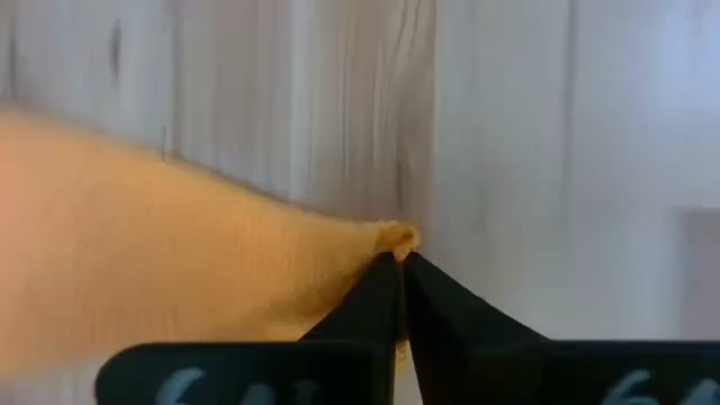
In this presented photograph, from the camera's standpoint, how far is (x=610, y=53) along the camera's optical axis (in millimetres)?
123

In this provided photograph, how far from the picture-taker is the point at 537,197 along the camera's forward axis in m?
0.122

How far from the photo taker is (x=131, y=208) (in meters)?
0.102

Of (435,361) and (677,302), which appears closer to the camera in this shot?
(435,361)

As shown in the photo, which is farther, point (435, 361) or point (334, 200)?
point (334, 200)

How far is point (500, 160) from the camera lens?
12.0cm

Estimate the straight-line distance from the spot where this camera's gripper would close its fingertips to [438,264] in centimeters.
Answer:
1.7

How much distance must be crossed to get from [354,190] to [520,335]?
0.222ft

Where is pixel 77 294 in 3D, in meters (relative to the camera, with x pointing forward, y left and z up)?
(0.102, 0.081, -0.025)

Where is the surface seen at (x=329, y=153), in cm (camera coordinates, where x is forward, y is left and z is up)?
(11.4, 1.1, 1.6)

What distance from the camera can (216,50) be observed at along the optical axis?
0.358 ft

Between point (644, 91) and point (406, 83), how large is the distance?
8.4cm

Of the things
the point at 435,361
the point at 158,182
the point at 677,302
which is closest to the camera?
the point at 435,361

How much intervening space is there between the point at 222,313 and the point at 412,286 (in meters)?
0.057

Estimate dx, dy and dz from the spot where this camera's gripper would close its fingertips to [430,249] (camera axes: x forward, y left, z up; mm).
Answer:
(9, -12, 5)

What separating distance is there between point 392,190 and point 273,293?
0.047 metres

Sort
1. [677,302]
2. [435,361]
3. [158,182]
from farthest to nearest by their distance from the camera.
1. [677,302]
2. [158,182]
3. [435,361]

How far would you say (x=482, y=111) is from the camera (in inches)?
4.67

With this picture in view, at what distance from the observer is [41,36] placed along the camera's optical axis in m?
0.104

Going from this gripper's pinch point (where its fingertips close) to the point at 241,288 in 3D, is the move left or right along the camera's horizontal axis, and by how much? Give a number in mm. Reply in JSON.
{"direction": "left", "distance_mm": 45}

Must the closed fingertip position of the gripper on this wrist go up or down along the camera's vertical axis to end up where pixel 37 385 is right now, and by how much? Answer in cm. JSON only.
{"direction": "down", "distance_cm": 3.3}

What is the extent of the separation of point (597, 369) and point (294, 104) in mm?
101

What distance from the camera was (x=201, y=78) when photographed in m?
0.109

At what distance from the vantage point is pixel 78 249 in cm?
10.1

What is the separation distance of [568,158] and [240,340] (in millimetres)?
120

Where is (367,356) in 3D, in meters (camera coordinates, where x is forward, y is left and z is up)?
(0.034, 0.000, -0.014)
